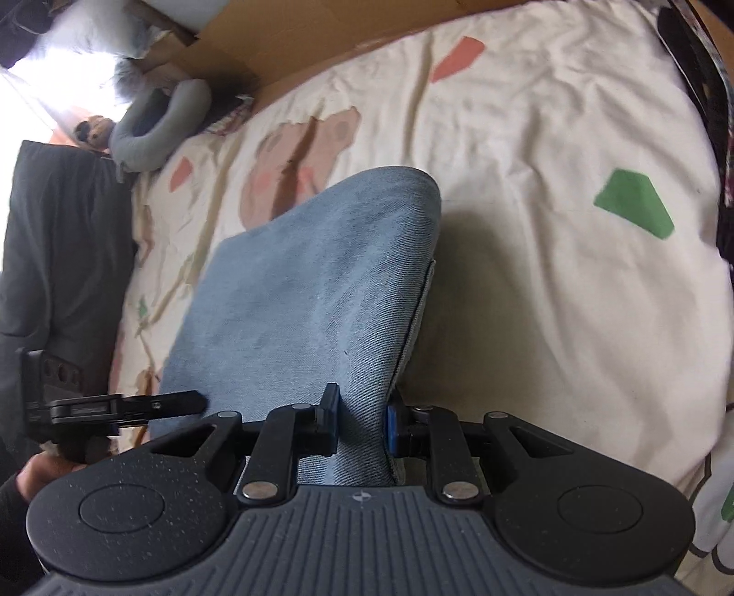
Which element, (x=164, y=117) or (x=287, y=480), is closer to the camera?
(x=287, y=480)

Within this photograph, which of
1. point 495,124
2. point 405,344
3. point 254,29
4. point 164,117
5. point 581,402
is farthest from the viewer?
point 164,117

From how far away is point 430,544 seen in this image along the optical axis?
47 mm

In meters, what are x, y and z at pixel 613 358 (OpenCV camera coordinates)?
(0.142, 0.026, 0.155)

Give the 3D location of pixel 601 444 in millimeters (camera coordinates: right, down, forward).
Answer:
(132, 73, 145)

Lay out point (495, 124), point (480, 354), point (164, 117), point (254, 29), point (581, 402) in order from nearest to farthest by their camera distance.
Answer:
point (581, 402) → point (480, 354) → point (495, 124) → point (254, 29) → point (164, 117)

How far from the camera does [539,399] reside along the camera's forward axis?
0.178 m

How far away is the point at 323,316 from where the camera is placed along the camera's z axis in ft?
0.610

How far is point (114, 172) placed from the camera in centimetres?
66.5

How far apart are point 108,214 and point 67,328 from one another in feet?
1.021

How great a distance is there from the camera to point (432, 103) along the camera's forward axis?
30.0cm

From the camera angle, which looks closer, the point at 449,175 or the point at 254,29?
the point at 449,175

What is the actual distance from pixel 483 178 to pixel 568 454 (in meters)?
0.229

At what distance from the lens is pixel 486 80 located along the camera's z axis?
10.49 inches

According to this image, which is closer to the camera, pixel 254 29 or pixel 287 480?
pixel 287 480

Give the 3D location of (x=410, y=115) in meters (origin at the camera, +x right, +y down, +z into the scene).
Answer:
(0.050, -0.204, 0.314)

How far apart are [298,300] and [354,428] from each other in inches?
4.15

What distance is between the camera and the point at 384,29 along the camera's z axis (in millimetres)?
414

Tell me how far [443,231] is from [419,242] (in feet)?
0.345

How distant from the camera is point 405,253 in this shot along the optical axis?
6.23 inches

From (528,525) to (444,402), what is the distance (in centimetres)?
17.1

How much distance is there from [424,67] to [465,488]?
42.2cm

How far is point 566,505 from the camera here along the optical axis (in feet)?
0.164
